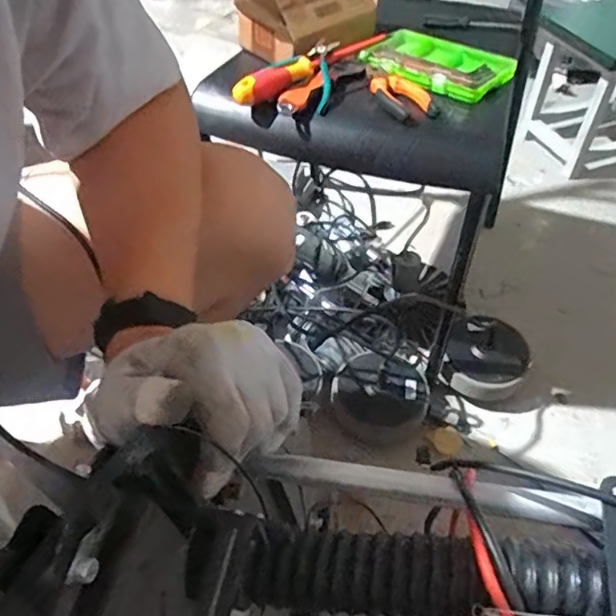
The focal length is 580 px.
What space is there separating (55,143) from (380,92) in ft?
1.461

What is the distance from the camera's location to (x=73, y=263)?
0.504 meters

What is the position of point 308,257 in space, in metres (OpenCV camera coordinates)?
(0.001, -0.083, 0.948)

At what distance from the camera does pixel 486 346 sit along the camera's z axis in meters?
0.932

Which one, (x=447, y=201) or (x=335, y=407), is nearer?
(x=335, y=407)

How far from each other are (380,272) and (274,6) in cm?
53.8

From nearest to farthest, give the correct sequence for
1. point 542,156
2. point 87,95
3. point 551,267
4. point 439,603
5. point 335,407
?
point 439,603
point 87,95
point 335,407
point 551,267
point 542,156

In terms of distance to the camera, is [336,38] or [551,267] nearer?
[336,38]

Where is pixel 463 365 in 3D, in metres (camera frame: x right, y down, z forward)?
(0.250, 0.092, 0.925)

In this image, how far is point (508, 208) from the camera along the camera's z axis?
1.261 m

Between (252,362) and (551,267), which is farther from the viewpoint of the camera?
(551,267)

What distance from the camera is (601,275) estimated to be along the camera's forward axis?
1145 millimetres

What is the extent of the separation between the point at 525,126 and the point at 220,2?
1275 millimetres

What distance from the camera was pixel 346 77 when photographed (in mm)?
754

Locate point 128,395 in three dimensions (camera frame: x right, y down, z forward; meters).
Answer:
(-0.086, 0.042, 0.276)

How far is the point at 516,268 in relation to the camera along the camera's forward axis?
1.180 metres

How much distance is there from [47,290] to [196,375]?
292mm

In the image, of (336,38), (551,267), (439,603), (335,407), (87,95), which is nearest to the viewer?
(439,603)

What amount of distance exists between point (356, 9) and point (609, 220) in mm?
808

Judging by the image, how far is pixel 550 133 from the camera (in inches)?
54.41

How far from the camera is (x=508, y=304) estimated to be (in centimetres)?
115.8

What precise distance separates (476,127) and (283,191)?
0.313m

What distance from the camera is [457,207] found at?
1288 mm
